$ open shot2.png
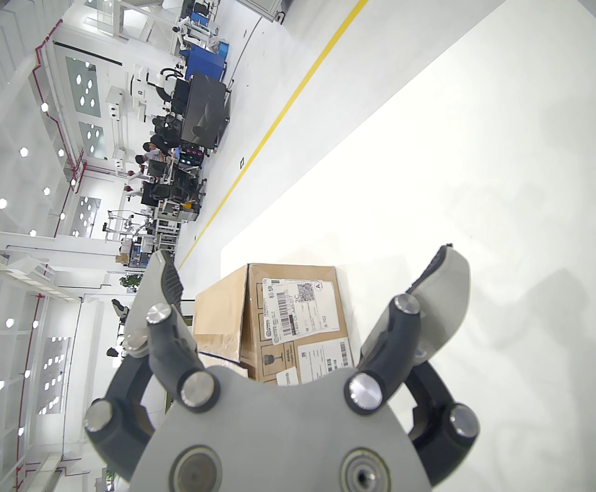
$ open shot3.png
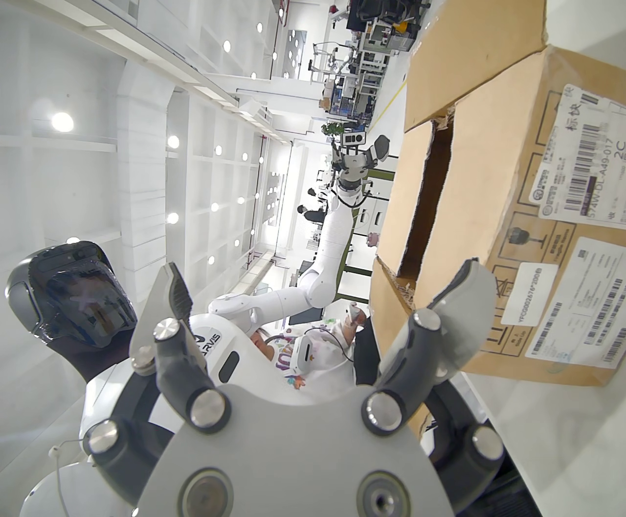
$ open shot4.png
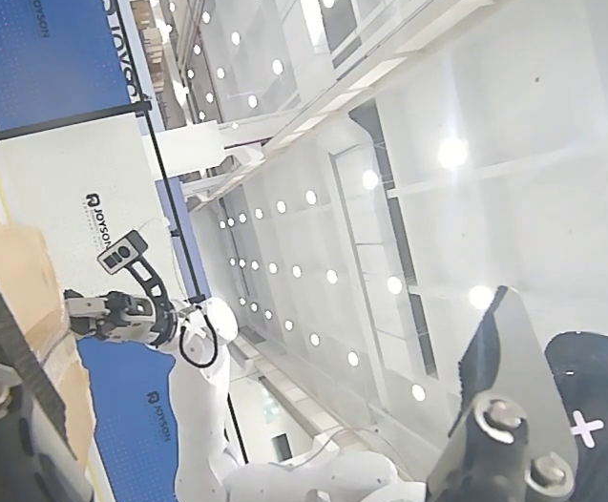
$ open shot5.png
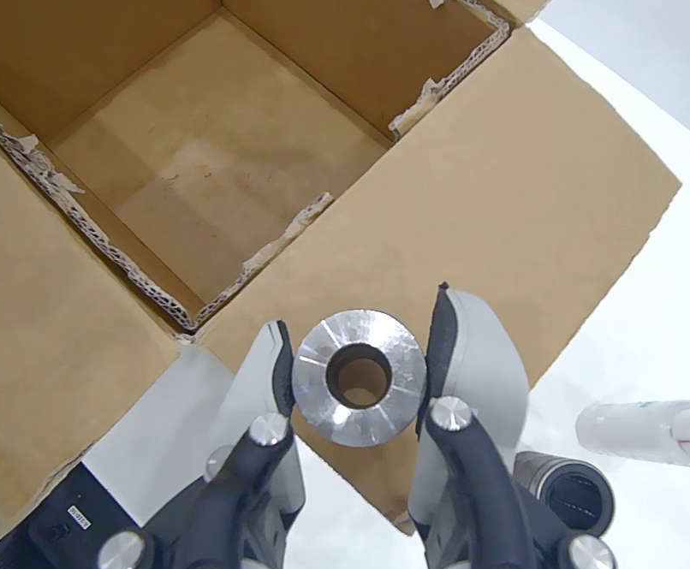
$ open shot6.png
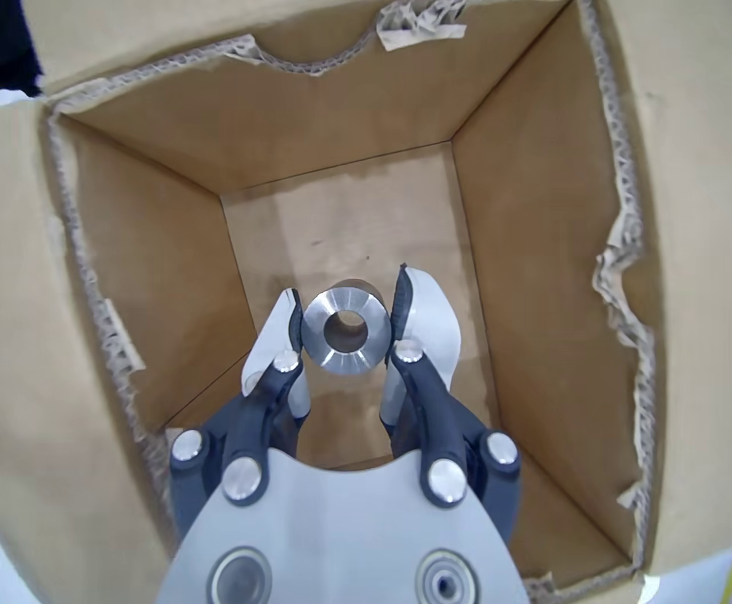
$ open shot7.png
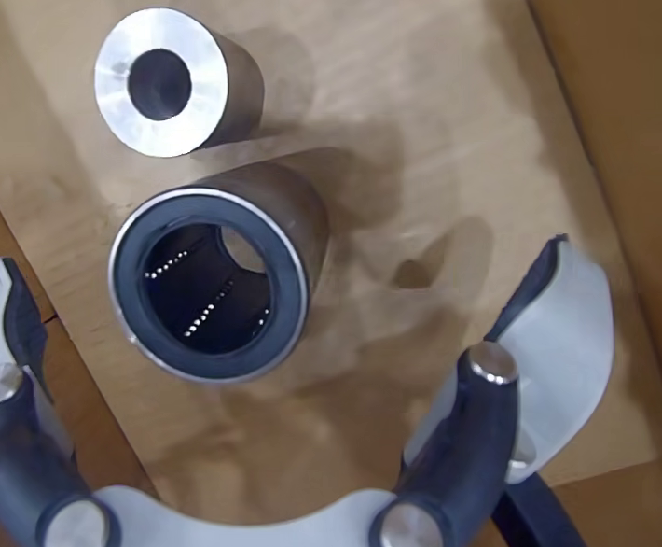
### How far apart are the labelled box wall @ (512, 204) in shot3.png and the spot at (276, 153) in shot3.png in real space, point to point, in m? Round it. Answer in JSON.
{"result_m": 7.8}

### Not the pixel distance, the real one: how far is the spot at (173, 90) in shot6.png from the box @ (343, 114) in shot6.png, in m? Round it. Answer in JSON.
{"result_m": 0.1}

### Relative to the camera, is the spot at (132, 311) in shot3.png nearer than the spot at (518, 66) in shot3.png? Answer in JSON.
{"result": false}

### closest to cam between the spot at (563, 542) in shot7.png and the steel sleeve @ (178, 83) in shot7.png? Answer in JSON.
{"result": "spot at (563, 542) in shot7.png"}

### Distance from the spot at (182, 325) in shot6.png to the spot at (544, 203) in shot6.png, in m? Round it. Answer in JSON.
{"result_m": 0.2}

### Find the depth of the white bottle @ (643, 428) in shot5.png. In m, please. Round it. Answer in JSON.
{"result_m": 0.2}

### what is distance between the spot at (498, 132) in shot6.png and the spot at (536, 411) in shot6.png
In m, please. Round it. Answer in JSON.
{"result_m": 0.2}

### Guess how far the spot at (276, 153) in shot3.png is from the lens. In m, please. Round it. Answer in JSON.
{"result_m": 7.3}

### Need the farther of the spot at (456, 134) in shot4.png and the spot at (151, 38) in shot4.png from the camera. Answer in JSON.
{"result": "spot at (151, 38) in shot4.png"}

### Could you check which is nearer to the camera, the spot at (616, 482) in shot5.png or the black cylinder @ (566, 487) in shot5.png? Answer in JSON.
{"result": "black cylinder @ (566, 487) in shot5.png"}

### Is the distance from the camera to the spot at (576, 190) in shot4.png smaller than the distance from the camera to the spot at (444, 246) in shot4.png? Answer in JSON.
{"result": true}

